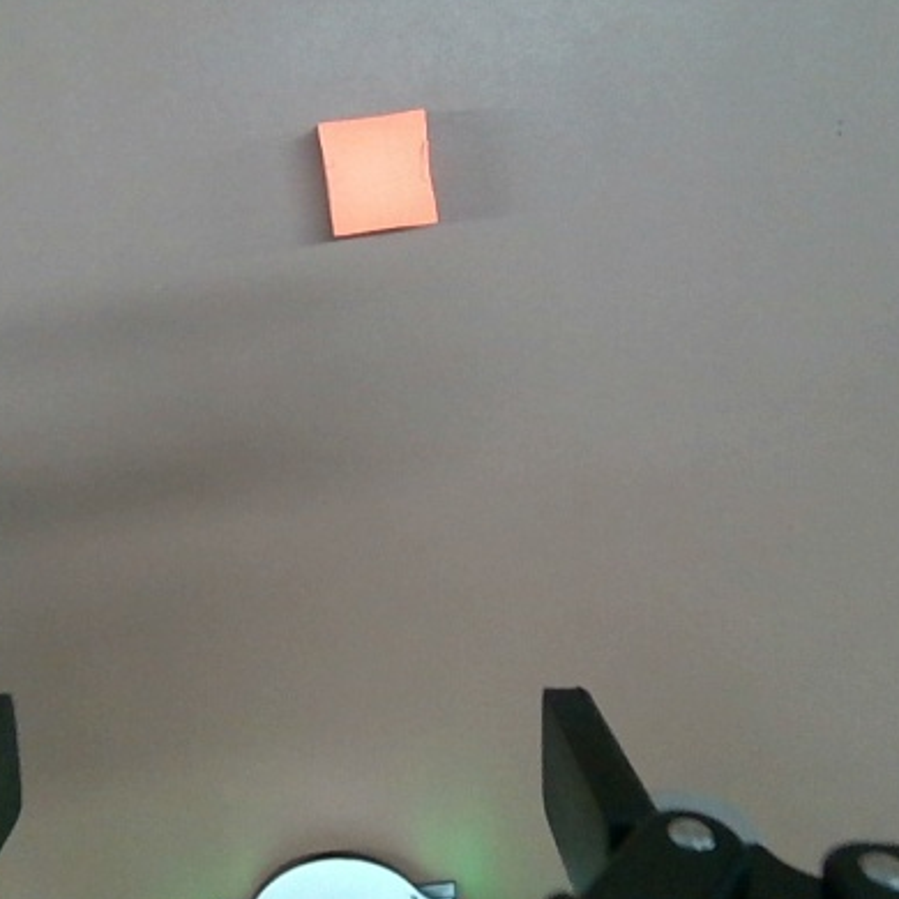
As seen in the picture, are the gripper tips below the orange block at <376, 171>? yes
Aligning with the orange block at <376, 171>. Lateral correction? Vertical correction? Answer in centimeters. 3.5 to the right; 13.8 up
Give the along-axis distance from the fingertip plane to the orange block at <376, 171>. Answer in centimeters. 36.8
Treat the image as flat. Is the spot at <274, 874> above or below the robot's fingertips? below
